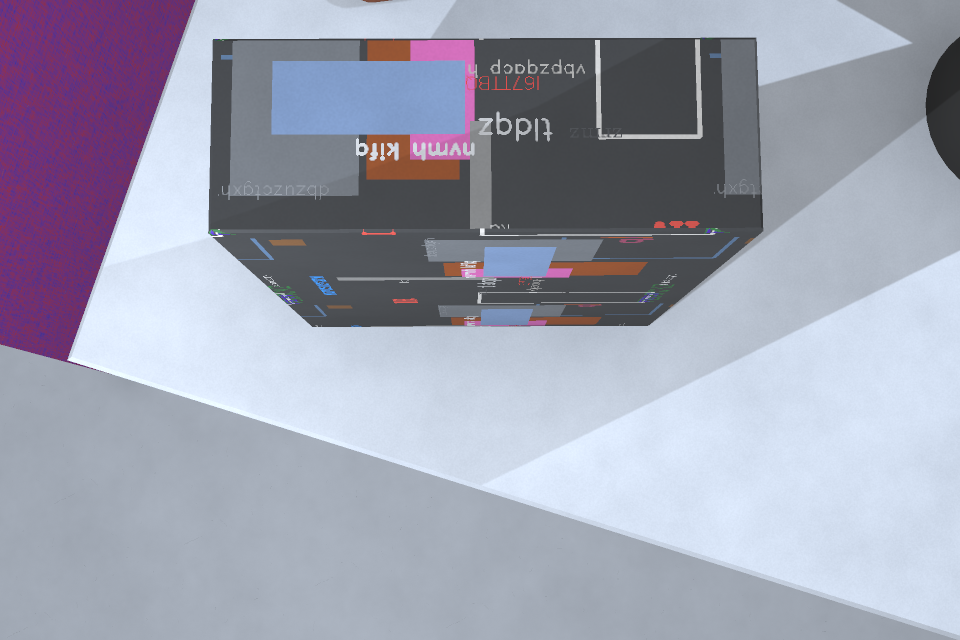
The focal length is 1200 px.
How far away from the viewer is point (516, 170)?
323 mm

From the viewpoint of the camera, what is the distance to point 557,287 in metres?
0.419

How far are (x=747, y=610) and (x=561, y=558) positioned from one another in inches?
8.60

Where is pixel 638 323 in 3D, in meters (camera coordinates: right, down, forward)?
(0.069, 0.002, 0.523)

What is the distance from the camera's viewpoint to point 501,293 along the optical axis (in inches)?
17.03

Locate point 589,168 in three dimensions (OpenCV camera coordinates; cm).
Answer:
(2.9, -4.1, 32.3)

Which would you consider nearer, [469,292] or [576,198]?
[576,198]

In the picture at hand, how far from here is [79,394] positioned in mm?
1389

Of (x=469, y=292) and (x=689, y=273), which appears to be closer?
(x=689, y=273)

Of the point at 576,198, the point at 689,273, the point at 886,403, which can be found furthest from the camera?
the point at 886,403

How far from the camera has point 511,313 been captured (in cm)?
48.8

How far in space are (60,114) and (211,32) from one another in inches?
18.70

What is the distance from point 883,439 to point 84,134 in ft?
2.460

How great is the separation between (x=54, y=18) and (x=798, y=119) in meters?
0.606

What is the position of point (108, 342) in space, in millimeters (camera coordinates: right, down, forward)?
(-164, 10, 530)

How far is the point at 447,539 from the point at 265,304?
2.885 ft

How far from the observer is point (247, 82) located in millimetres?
325

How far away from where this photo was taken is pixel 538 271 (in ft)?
1.264

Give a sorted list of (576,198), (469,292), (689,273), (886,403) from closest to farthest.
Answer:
(576,198), (689,273), (469,292), (886,403)

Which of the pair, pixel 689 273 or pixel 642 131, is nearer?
pixel 642 131

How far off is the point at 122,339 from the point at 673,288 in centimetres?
25.1

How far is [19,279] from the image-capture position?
0.989m

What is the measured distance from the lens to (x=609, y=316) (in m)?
0.499
